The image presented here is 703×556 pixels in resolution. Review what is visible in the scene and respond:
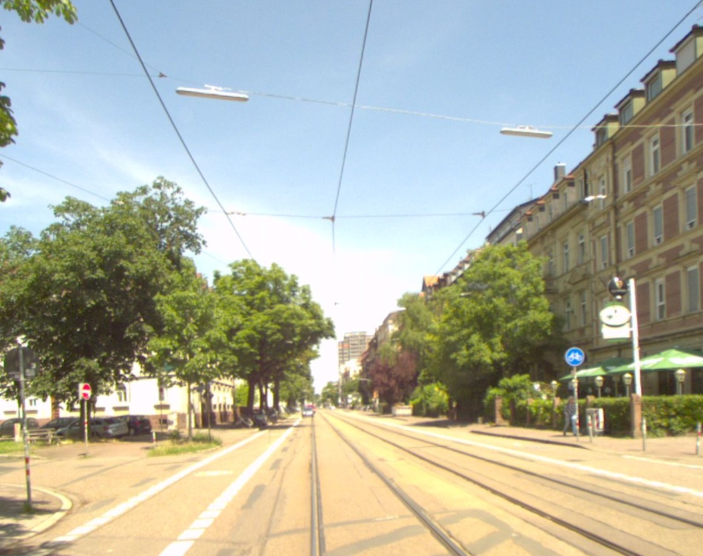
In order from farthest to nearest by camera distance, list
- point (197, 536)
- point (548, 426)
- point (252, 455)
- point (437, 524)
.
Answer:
point (548, 426)
point (252, 455)
point (437, 524)
point (197, 536)

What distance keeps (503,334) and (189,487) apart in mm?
32611

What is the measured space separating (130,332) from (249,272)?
18.1 metres

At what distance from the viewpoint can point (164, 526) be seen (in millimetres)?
8367

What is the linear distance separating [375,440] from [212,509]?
16.9 metres

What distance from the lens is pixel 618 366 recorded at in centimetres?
2908

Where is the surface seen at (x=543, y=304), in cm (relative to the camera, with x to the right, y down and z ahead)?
(1130, 179, 3762)

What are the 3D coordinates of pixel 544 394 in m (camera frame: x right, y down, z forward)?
(10.40, 6.41, 33.39)

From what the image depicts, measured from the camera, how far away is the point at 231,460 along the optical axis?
59.9ft

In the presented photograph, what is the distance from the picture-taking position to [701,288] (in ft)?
92.1

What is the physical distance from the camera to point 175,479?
14.0m

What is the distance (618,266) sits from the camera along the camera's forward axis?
35.5 metres

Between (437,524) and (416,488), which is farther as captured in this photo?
(416,488)

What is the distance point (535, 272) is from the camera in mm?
39367

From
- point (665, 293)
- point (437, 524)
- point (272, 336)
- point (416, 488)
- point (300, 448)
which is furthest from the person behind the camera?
point (272, 336)

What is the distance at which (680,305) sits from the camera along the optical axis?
2958 cm

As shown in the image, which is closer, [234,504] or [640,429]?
[234,504]

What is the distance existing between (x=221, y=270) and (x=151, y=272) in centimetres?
1980

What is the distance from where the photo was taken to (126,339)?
3016 cm

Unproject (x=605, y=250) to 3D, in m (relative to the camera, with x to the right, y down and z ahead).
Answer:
(14.47, -1.23, 37.45)

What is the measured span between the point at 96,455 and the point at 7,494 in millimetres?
11063

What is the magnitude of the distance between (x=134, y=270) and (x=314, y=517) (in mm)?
22117
